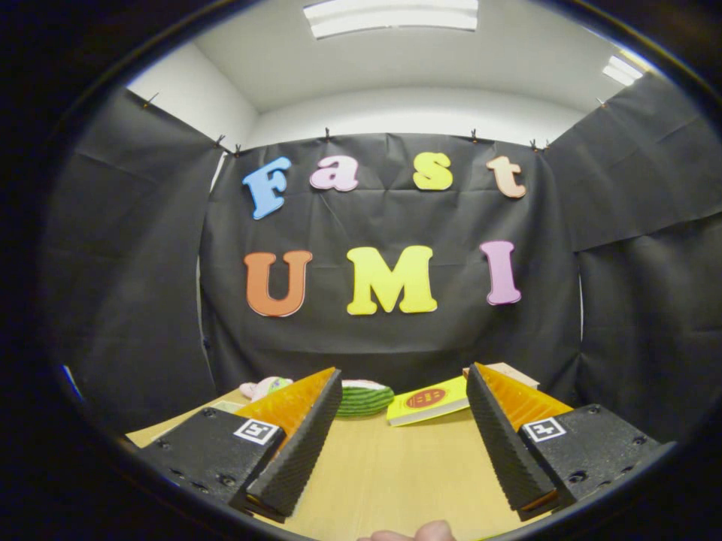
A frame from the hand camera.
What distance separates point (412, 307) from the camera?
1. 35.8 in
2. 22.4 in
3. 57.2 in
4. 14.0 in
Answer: 1
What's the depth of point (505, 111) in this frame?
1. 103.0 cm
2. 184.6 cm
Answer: 1
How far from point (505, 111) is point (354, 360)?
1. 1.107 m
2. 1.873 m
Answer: 2
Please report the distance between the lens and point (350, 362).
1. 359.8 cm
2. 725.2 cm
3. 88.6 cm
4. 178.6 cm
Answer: 3
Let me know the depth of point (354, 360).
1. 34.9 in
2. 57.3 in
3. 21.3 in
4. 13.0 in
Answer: 1
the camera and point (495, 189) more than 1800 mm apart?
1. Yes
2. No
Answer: 2
